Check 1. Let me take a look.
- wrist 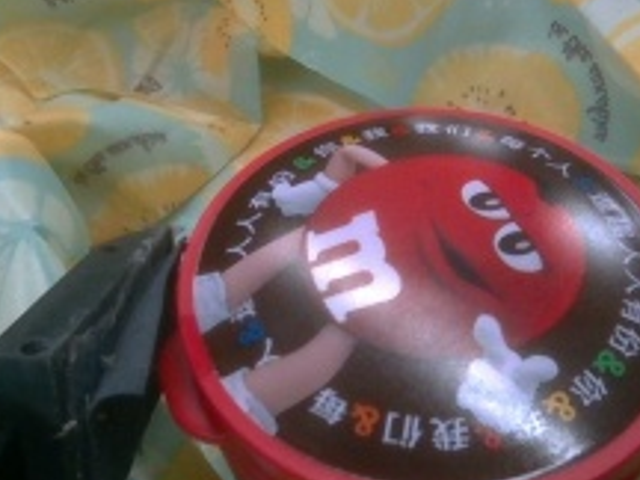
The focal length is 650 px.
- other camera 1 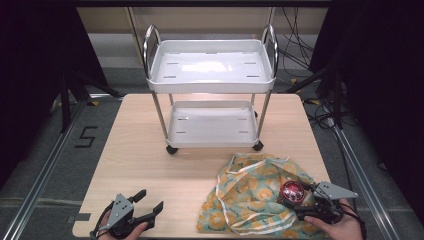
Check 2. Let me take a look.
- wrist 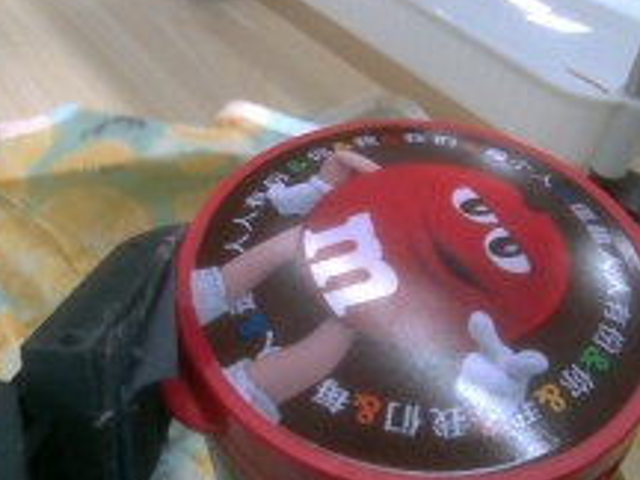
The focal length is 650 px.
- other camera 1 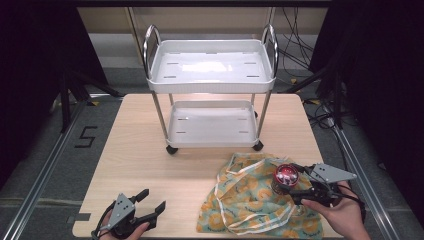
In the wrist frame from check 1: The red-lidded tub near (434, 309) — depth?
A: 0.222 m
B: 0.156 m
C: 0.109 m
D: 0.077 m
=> D: 0.077 m
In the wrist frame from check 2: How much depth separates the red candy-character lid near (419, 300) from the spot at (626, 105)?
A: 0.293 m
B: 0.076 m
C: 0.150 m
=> C: 0.150 m
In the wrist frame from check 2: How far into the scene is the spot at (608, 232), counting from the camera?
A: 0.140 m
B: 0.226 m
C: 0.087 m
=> C: 0.087 m
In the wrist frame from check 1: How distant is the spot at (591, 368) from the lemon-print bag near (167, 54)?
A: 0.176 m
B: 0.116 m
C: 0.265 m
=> A: 0.176 m
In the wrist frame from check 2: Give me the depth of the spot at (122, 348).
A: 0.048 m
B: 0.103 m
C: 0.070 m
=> C: 0.070 m
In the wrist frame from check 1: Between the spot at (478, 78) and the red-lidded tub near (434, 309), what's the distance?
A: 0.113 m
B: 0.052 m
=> A: 0.113 m
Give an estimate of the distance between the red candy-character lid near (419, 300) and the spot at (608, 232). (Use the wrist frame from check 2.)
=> 0.030 m
